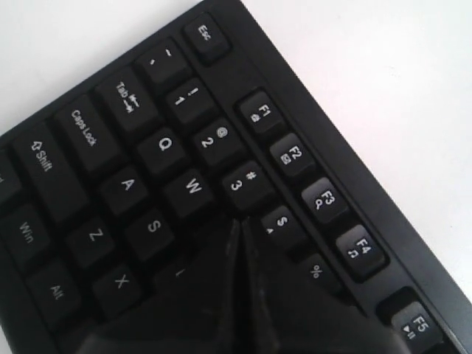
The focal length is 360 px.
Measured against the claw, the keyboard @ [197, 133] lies left.
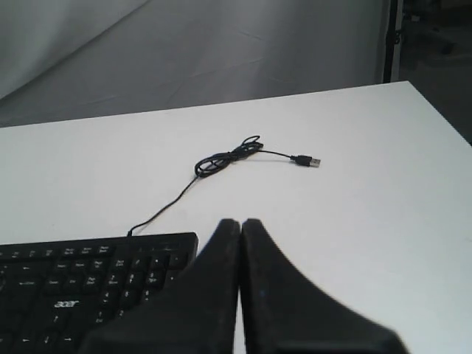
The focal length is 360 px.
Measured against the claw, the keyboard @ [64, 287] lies left.
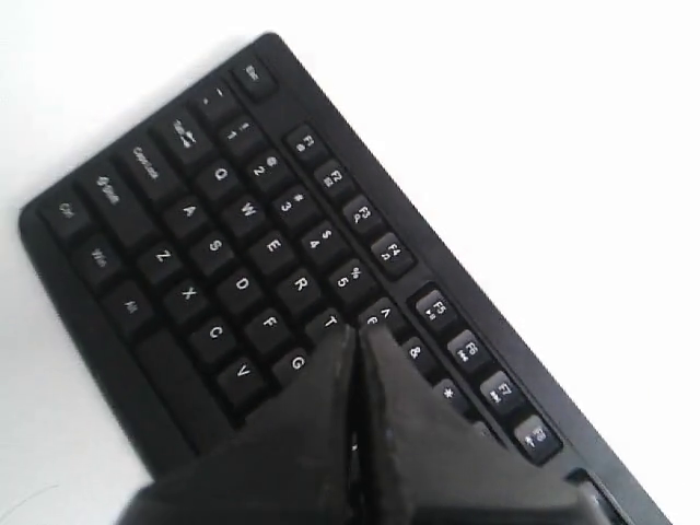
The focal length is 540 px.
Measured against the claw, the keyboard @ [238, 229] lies left.
